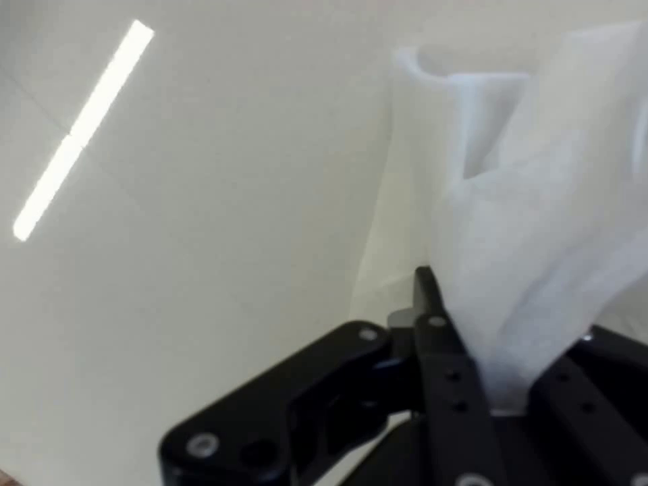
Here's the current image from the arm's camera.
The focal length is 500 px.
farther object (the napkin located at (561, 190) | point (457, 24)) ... point (457, 24)
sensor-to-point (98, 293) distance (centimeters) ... 23
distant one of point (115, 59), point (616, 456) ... point (115, 59)
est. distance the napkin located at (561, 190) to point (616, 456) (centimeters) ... 7
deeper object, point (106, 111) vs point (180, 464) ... point (106, 111)
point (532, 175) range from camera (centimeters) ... 13
